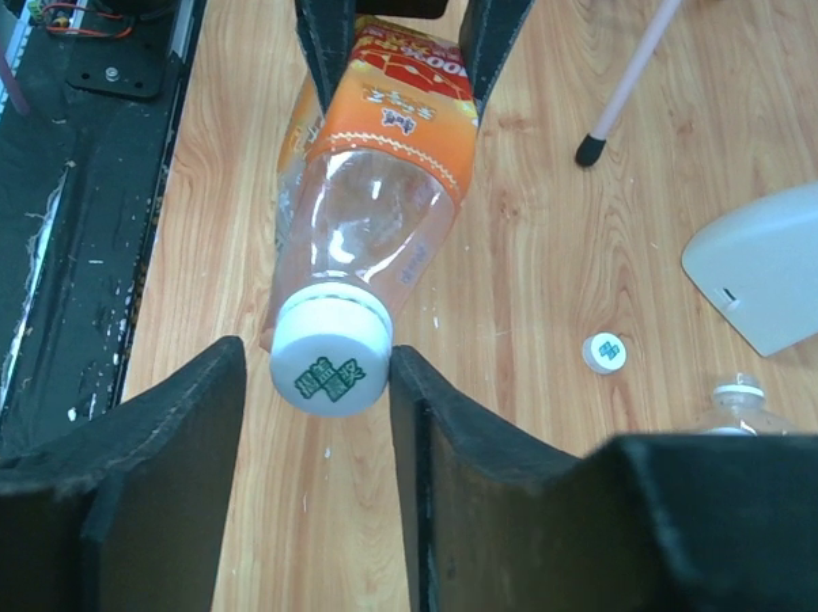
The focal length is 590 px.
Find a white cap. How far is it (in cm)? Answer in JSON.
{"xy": [333, 322], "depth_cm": 13.8}
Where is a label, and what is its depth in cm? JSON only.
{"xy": [401, 111], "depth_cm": 17.0}
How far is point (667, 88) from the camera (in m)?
0.574
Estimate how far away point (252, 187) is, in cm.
44.7
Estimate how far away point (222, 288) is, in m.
0.414
